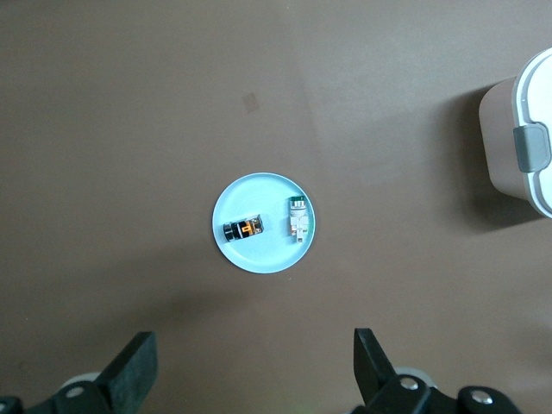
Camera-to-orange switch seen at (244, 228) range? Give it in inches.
23.5 inches
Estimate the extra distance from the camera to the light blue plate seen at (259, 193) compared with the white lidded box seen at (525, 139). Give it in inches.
6.5 inches
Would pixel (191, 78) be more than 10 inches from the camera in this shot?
Yes
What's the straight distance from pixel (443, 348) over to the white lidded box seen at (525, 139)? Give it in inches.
16.6 inches
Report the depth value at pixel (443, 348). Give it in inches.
25.7 inches
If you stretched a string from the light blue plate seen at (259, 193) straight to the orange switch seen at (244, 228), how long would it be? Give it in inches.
2.7 inches
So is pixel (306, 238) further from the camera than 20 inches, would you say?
Yes
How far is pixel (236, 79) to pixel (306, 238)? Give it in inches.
12.0 inches
